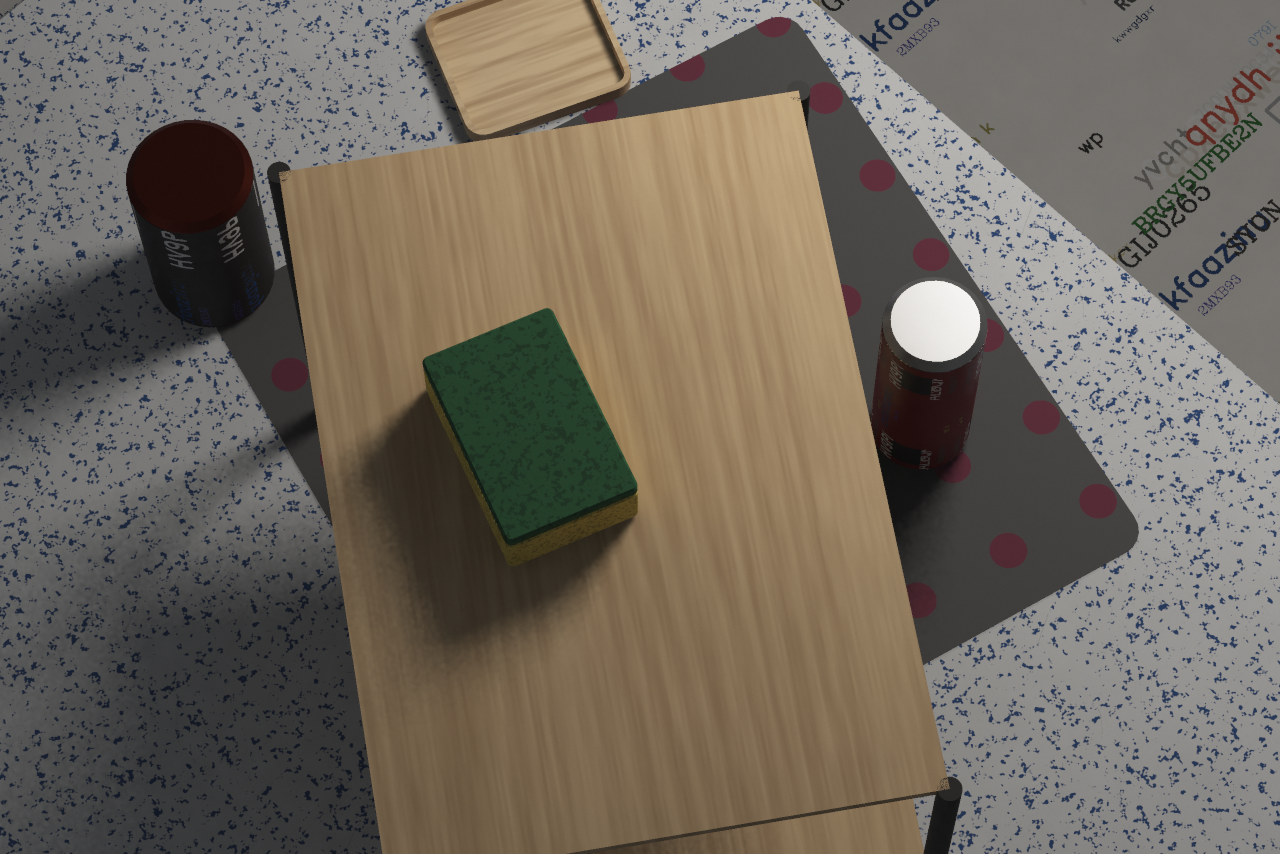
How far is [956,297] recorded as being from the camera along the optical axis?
6.212 feet

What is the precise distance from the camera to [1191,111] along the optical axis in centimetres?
305.4

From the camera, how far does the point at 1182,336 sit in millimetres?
2032

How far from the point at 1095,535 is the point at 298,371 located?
0.436m

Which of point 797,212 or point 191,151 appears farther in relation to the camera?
point 191,151

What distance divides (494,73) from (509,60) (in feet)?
0.038

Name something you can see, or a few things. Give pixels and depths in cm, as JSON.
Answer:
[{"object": "tray", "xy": [525, 61], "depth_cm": 209.9}, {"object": "can", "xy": [927, 372], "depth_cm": 188.2}]

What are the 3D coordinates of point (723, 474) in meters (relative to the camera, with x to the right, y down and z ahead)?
(0.038, 0.021, 1.699)

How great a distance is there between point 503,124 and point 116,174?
8.50 inches

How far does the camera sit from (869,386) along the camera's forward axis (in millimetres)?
2021

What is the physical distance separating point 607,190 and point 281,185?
0.501ft

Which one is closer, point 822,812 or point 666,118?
point 822,812

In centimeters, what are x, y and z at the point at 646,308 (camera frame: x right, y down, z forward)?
(0.3, -5.5, 173.2)

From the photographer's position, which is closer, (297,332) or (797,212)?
(797,212)

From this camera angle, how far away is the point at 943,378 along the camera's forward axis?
188.9 cm

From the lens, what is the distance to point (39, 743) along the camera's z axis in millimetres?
1944

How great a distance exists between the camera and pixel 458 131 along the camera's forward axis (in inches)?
82.11

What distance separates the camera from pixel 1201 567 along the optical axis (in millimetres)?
1978
